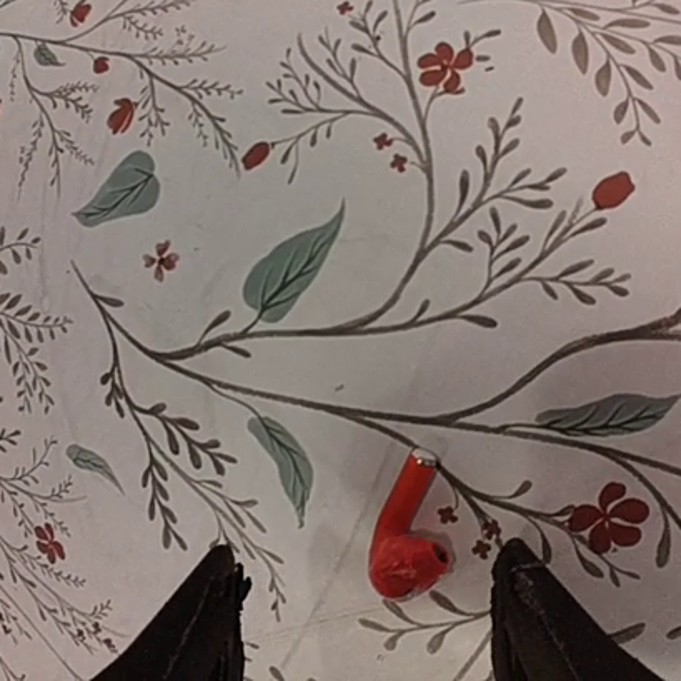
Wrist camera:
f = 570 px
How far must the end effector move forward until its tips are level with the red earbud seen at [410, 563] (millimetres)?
10
